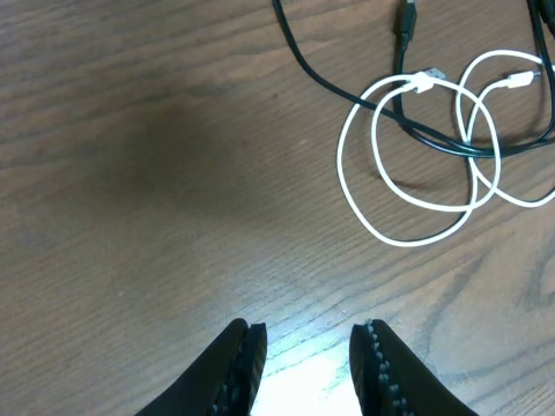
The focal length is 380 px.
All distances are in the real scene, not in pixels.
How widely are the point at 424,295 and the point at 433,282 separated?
0.010 meters

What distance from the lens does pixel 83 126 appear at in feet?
0.782

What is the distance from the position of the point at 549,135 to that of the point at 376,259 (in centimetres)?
16.9

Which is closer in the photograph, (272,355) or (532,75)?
(272,355)

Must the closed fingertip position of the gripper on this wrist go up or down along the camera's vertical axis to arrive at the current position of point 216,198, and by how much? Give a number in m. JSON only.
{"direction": "up", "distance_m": 0.040}

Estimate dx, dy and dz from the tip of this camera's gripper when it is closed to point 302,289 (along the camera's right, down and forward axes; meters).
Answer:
(0.009, 0.018, 0.143)

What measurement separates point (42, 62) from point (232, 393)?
24.8 centimetres

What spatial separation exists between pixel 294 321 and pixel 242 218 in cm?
7.2

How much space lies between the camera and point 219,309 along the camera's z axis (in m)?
0.232

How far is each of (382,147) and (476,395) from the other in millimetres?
179

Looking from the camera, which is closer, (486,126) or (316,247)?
(316,247)

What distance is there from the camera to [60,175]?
0.234 meters

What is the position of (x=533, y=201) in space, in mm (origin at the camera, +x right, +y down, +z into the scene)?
(188, -5, 259)

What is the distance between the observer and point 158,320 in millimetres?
229

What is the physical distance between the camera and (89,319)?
0.741 feet

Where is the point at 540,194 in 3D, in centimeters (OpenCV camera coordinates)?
(19.4, -1.0, 26.0)

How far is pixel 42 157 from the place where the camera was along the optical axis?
0.768 ft

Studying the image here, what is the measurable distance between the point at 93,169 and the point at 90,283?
68mm

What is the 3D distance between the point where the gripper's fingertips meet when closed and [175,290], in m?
0.154

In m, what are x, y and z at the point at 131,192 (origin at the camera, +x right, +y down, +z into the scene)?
(-0.088, -0.010, 0.236)

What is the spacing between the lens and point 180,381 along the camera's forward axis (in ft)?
0.211

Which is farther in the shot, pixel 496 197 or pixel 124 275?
pixel 496 197

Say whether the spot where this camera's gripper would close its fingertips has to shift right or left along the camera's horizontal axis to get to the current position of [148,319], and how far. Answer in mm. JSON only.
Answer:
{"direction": "left", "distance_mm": 83}

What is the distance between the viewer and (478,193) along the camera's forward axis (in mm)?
257

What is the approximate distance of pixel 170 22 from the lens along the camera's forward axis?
251 mm
